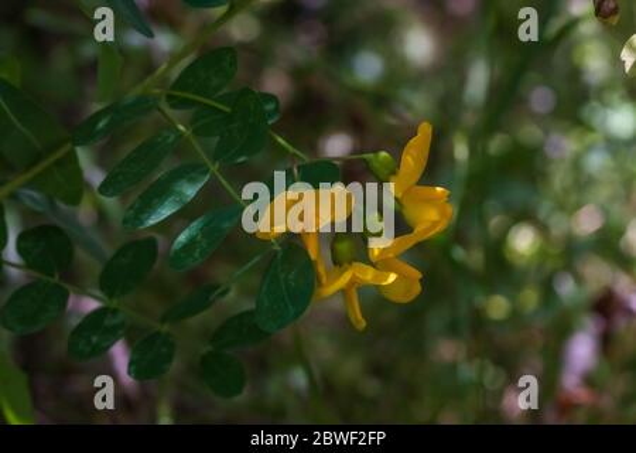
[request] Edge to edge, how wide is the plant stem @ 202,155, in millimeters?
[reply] 1
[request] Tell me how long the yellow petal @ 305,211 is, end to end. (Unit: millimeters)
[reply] 17
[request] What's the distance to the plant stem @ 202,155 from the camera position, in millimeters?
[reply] 356
